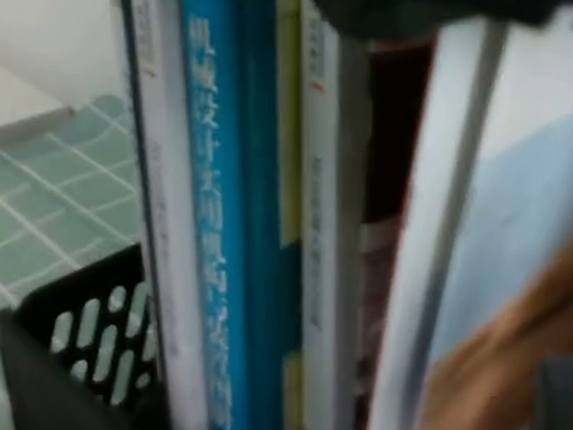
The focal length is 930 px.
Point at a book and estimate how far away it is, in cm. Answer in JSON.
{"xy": [242, 33], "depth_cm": 25.6}
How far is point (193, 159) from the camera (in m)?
0.28
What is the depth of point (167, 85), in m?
0.27
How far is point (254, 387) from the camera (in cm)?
33.4
